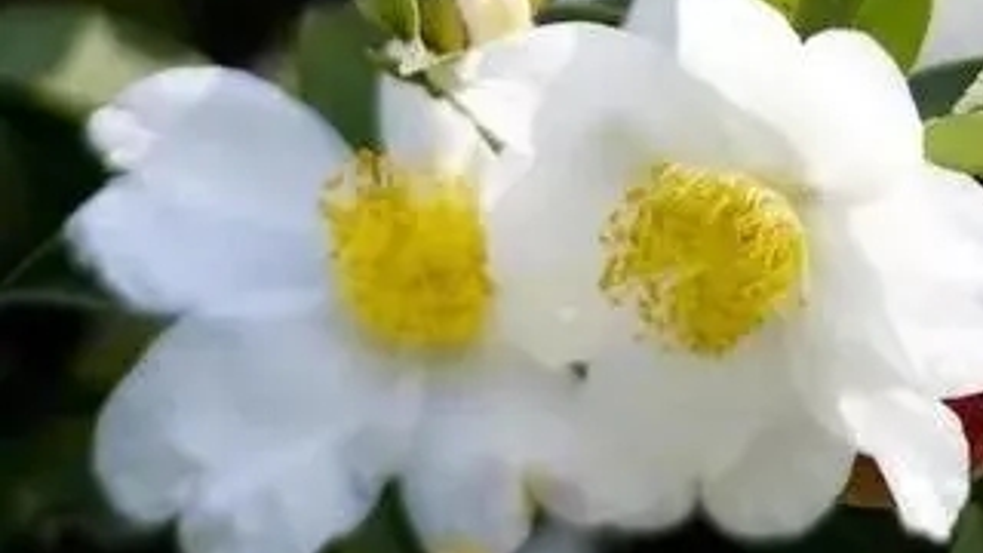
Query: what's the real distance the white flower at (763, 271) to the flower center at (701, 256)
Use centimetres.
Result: Estimated: 0.7 cm.
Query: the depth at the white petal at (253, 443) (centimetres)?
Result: Around 61.5 cm.
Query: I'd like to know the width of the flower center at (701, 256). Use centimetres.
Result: Something like 2.2 cm.
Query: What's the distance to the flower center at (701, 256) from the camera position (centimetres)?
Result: Somewhere near 58.0 cm.
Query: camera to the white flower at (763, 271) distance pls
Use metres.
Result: I'd estimate 0.579 m.
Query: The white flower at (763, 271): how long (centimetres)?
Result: 6.6 cm.
